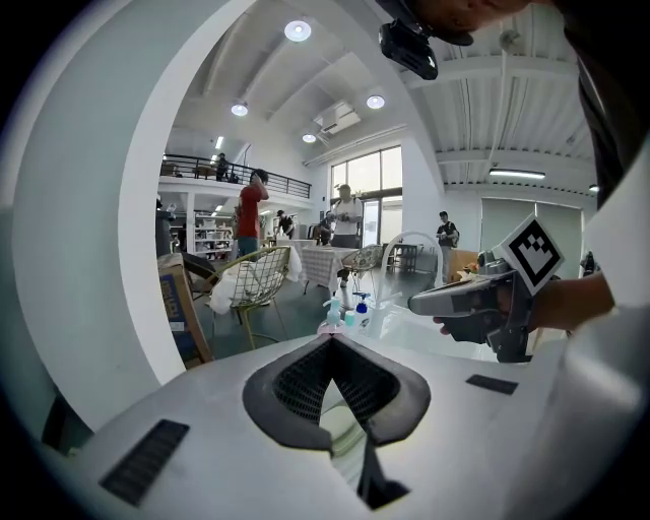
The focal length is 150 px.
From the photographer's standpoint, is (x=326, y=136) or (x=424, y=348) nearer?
(x=424, y=348)

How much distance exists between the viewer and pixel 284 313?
1.535 meters

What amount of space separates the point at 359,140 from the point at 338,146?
79.9 centimetres

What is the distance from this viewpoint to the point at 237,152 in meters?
4.277

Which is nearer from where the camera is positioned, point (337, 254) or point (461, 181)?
point (337, 254)

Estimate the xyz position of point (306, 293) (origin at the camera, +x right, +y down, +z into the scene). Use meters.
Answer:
(-0.286, 0.497, 2.137)

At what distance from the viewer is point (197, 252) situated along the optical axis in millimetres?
4013

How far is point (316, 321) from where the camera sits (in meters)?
1.408

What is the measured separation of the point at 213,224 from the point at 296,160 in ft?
13.119

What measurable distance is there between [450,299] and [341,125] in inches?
242.11

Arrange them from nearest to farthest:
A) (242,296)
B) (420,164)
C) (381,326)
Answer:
(381,326)
(242,296)
(420,164)

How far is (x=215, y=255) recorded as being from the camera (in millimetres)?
4425

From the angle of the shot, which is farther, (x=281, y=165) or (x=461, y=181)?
(x=281, y=165)

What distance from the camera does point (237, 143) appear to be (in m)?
4.113

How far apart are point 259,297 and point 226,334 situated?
74.8 centimetres

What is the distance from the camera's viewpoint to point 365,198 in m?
5.160

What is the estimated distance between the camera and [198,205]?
13.736 ft

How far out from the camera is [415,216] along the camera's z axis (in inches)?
158.39

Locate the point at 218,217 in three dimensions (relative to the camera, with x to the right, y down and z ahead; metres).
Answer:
(-3.550, -1.332, 4.397)

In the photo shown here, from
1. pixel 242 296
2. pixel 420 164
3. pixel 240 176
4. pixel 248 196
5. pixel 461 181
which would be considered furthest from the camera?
pixel 240 176

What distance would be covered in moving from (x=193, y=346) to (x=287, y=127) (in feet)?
22.421

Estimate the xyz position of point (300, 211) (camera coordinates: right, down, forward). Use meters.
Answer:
(-1.186, -2.101, 6.737)

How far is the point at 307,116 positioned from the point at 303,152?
1.632m
